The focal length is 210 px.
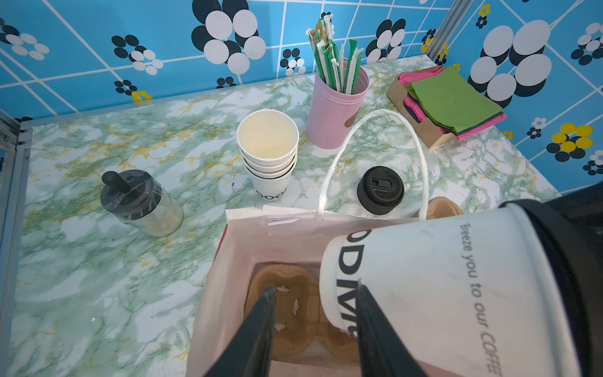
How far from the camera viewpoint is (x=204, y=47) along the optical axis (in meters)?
0.482

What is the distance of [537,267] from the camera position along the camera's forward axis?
0.258ft

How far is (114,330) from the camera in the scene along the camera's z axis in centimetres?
30.1

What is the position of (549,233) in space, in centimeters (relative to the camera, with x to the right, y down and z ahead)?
(9.2, 2.2, 8.3)

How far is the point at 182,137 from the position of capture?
461 mm

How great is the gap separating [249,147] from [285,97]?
27.9 centimetres

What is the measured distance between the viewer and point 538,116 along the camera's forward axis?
0.611 meters

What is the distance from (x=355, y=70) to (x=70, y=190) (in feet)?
1.753

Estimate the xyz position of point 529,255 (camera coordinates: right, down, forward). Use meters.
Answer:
(0.083, 0.030, 0.082)

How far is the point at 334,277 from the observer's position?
134 millimetres

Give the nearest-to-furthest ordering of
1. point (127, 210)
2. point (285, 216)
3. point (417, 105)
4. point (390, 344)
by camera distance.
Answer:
1. point (390, 344)
2. point (285, 216)
3. point (127, 210)
4. point (417, 105)

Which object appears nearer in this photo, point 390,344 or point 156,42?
point 390,344

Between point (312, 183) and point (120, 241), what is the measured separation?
0.351 m

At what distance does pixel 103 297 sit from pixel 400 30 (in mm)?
935

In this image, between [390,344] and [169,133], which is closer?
[390,344]

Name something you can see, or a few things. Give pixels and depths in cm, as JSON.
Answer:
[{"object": "lidded jar", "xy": [140, 202], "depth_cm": 28.2}, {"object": "brown cup carrier", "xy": [283, 294], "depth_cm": 35.0}]

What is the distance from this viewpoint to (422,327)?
0.097 meters

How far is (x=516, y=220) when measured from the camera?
9.3 cm
